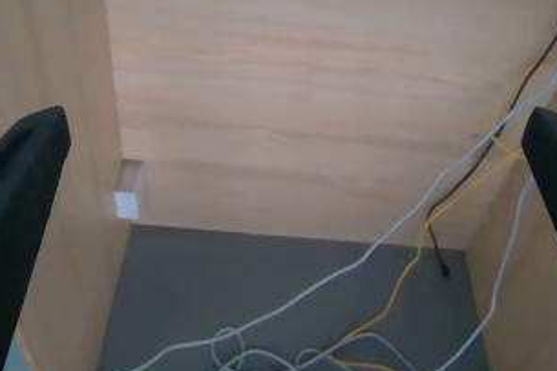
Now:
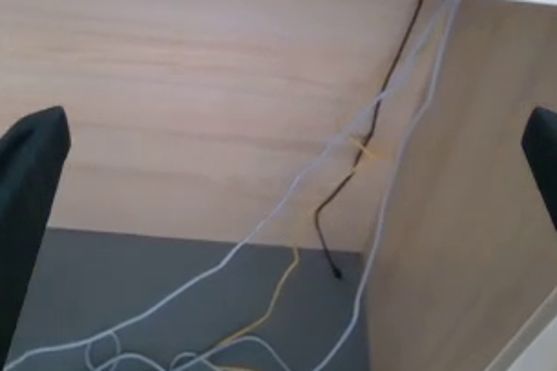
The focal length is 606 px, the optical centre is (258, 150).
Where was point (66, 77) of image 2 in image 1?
[203, 77]
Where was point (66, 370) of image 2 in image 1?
[194, 367]
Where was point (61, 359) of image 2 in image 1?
[187, 357]
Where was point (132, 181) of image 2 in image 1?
[250, 181]
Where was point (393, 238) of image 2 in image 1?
[521, 234]
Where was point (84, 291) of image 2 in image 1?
[200, 290]
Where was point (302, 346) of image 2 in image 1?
[420, 341]
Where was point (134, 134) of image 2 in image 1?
[262, 134]
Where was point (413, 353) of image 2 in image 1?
out of view
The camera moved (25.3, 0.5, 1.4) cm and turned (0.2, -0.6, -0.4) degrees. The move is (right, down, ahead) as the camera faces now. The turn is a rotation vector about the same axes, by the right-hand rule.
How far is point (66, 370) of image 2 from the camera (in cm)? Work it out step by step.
In image 1: (194, 367)
Lens distortion: small
Corrected for the turn = (194, 367) rotated by (-0.2, 0.6, 0.4) degrees = (199, 369)
Shift in x = 199 - 66 = 133 px
Pixels from centre = 199 - 258 = -59 px
Depth = (focal length * move right - pixels from centre * move ahead) / shift = (606 * 25.3 - (-59) * 1.4) / 133 = (15331.8 - (-82.6)) / 133 = 15414.4 / 133 = 115.9 cm
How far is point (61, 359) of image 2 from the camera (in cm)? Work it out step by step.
In image 1: (187, 357)
Lens distortion: small
Corrected for the turn = (187, 357) rotated by (-0.2, 0.6, 0.4) degrees = (192, 359)
Shift in x = 192 - 61 = 131 px
Pixels from centre = 192 - 258 = -66 px
Depth = (focal length * move right - pixels from centre * move ahead) / shift = (606 * 25.3 - (-66) * 1.4) / 131 = (15331.8 - (-92.4)) / 131 = 15424.2 / 131 = 117.7 cm
